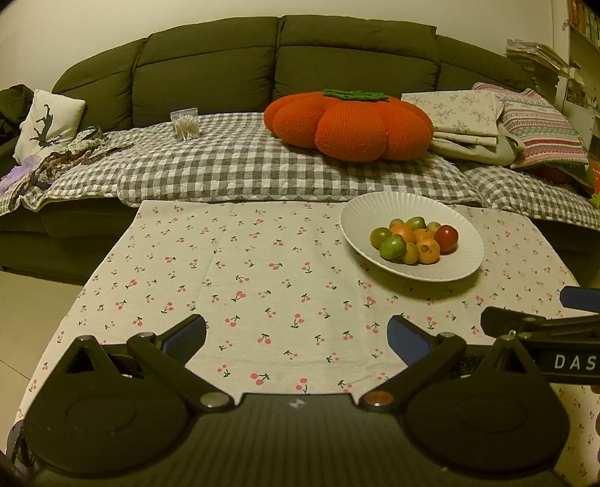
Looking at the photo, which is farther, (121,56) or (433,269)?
(121,56)

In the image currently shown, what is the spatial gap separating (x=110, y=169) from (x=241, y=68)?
23.02 inches

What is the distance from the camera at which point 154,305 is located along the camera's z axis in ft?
0.979

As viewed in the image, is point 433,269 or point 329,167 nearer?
point 433,269

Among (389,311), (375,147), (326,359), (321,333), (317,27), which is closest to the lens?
(326,359)

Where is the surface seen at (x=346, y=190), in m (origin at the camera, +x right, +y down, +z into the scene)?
(0.086, -0.106, 0.467)

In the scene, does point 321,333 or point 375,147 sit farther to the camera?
point 375,147

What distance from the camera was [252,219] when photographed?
44.2 cm

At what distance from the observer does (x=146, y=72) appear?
808 mm

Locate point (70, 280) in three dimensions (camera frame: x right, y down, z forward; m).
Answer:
(-0.713, 0.091, 0.666)

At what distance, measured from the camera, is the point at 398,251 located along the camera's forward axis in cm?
31.7

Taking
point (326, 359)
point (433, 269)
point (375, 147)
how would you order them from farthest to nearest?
point (375, 147) → point (433, 269) → point (326, 359)

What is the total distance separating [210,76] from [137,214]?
0.658m

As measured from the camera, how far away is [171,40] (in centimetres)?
78.2

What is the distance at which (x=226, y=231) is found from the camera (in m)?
0.415

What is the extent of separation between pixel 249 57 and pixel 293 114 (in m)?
0.561

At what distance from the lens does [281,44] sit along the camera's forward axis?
2.616 feet

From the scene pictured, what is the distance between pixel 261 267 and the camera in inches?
14.00

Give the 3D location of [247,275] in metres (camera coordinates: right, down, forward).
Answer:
(-0.060, 0.029, 0.344)

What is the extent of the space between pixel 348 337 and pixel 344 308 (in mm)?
38

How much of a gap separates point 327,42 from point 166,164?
721 millimetres

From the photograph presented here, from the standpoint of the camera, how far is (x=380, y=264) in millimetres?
296

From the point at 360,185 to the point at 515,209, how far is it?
0.354 meters
